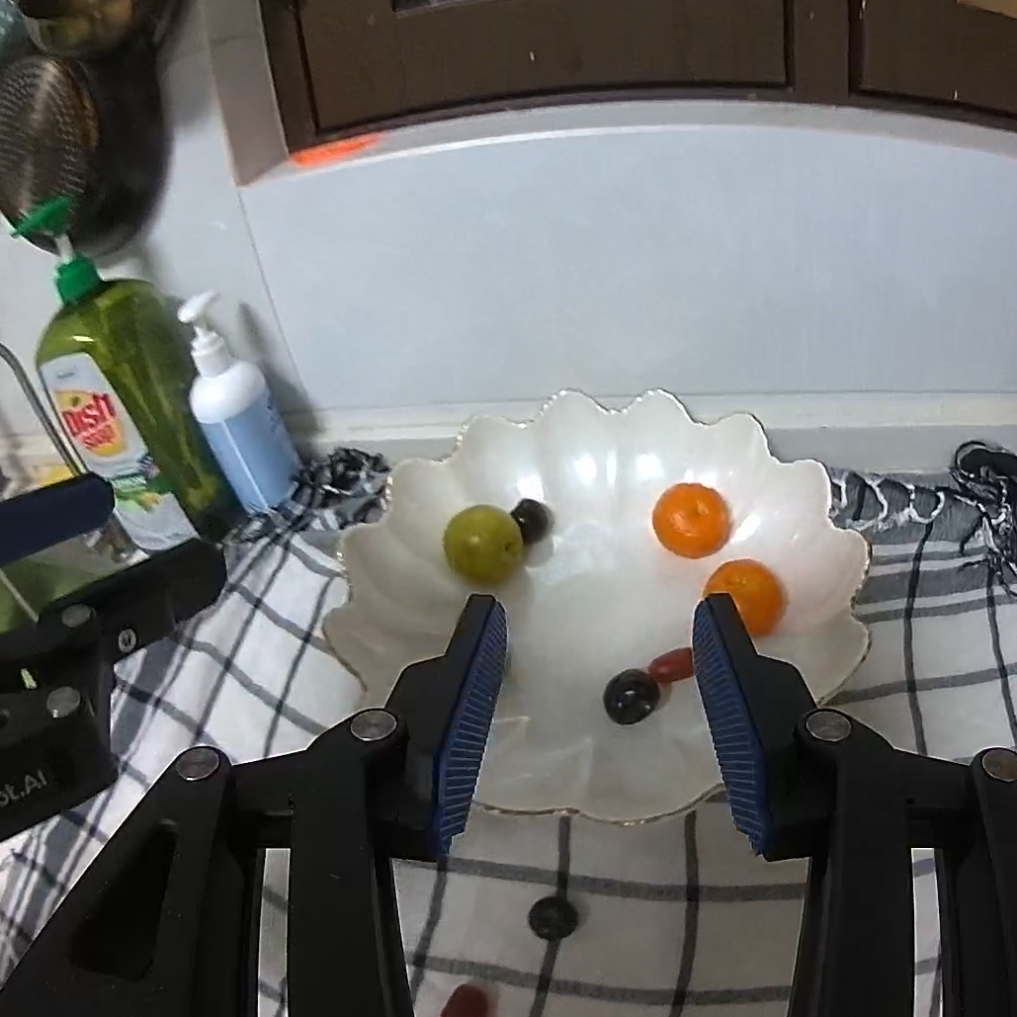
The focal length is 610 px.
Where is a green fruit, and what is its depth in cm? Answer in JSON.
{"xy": [482, 541], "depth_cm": 35.2}
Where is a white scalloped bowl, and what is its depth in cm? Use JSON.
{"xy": [598, 598], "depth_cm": 36.2}
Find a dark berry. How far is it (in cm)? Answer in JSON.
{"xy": [631, 697], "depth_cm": 28.3}
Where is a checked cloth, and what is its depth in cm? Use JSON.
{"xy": [998, 638], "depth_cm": 30.7}
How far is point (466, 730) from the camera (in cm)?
8.6
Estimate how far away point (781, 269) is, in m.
0.36
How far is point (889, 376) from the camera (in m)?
0.41
